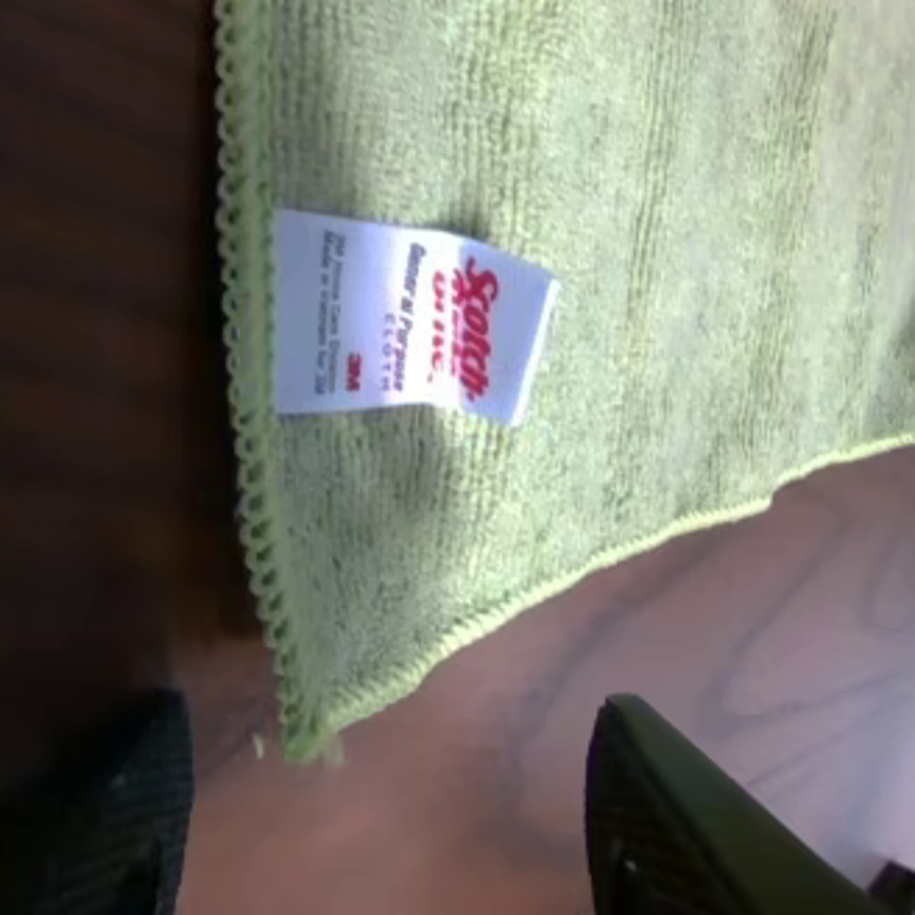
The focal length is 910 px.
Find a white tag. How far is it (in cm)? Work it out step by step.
Pixel: (414, 311)
Endpoints: (408, 403), (416, 231)
Size in pixels = √((416 − 408)² + (403 − 231)²) = 172 px
True size ≈ 2.1 cm
Depth = focal length × true size ÷ size in pixels = 910 × 2.1 ÷ 172 = 11.1 cm
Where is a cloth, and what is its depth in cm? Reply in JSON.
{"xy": [643, 93], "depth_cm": 14.3}
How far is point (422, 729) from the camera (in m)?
0.134
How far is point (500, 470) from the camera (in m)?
0.128
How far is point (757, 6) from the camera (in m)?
0.167
